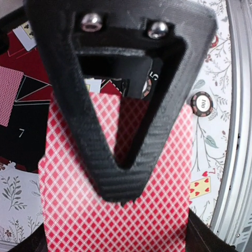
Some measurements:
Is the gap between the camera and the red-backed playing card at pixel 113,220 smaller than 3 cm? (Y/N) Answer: N
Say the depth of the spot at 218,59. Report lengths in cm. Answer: about 28.6 cm
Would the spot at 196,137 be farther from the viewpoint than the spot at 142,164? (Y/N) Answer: Y
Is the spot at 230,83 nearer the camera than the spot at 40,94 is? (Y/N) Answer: N
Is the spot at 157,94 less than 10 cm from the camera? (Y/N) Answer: Y
